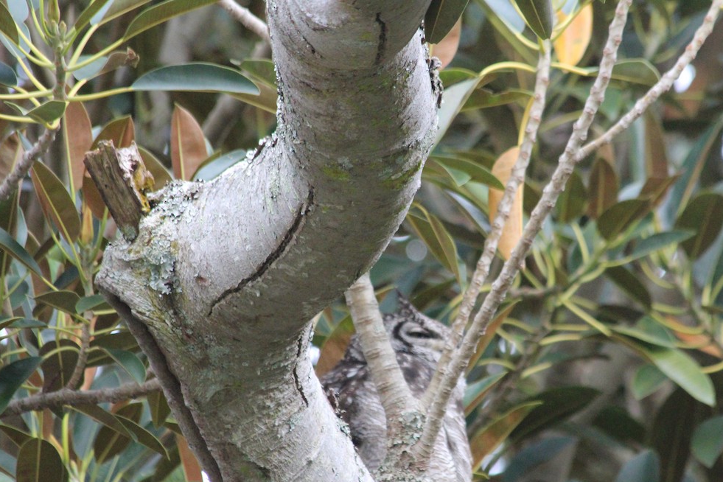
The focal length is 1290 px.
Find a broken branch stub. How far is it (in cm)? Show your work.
Location: (121, 184)
Edges: (106, 141), (137, 235)
Span in pixels = sqrt((137 - 106)**2 + (235 - 141)**2) = 99 px
Real span ~ 11.7 cm
Depth = focal length * real span / span in pixels = 1290 * 11.7 / 99 = 152.5 cm
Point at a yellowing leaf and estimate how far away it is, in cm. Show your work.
Location: (514, 208)
Edges: (505, 151), (508, 257)
Span in pixels = sqrt((508 - 505)**2 + (257 - 151)**2) = 106 px
Real span ~ 17.0 cm
Depth = focal length * real span / span in pixels = 1290 * 17.0 / 106 = 206.9 cm
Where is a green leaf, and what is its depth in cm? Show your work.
Location: (195, 79)
Edges: (138, 78), (254, 82)
Span in pixels = sqrt((254 - 138)**2 + (82 - 78)**2) = 116 px
Real span ~ 17.7 cm
Depth = focal length * real span / span in pixels = 1290 * 17.7 / 116 = 196.8 cm
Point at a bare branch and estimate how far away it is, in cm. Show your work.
Location: (495, 230)
Edges: (429, 404), (548, 47)
Span in pixels = sqrt((548 - 429)**2 + (404 - 47)**2) = 376 px
Real span ~ 54.7 cm
Depth = focal length * real span / span in pixels = 1290 * 54.7 / 376 = 187.7 cm
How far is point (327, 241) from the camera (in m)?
1.364
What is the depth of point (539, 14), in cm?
174.2
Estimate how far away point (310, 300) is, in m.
1.422
